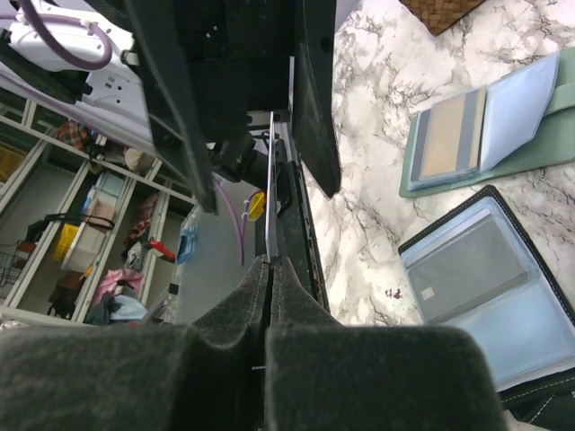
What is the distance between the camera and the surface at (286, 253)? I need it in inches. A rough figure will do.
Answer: The depth is 22 in.
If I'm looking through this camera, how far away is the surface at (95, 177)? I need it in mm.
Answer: 2625 mm or so.
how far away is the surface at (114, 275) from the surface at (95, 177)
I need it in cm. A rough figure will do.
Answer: Best guess: 88 cm.
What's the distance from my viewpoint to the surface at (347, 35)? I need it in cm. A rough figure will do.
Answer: The depth is 66 cm.
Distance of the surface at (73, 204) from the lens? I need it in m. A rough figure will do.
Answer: It's 2.38 m away.
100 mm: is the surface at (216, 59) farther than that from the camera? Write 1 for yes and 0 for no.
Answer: 1
